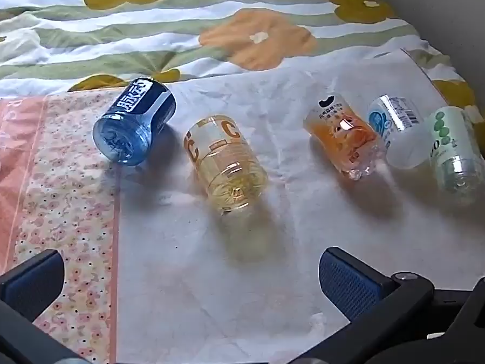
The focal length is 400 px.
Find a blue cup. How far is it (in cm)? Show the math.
Position in the image: (135, 121)
Opposite edges: (109, 160), (157, 81)
Span in pixels = √((157 − 109)² + (160 − 81)²) = 92 px
Actual span ≈ 10.1 cm
Depth = focal length × actual span / span in pixels = 400 × 10.1 / 92 = 43.9 cm
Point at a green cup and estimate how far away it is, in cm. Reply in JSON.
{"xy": [456, 148], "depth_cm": 36.2}
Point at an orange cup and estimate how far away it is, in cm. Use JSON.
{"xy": [345, 135], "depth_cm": 38.9}
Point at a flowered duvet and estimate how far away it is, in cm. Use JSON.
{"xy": [91, 29], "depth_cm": 100.4}
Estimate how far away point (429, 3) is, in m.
1.027
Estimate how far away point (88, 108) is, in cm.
51.2
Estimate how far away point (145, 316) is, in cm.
32.4
